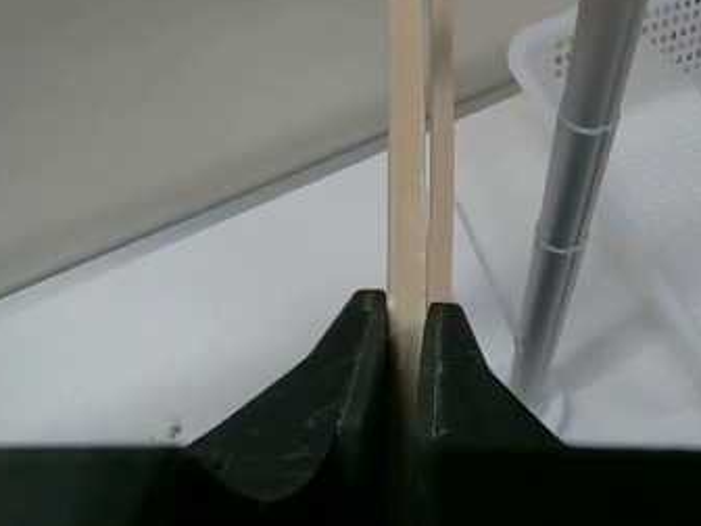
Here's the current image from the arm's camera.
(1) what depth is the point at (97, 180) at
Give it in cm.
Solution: 61.4
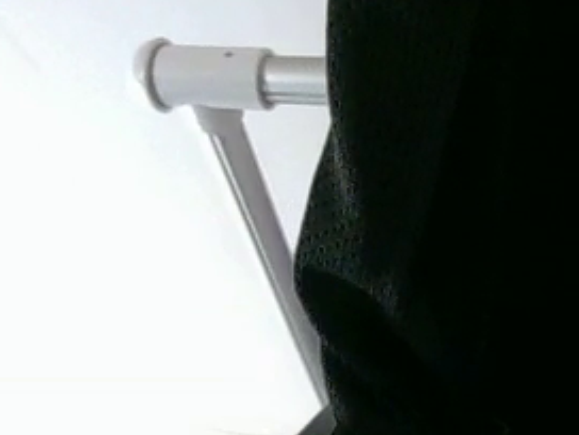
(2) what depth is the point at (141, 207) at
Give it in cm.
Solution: 92.9
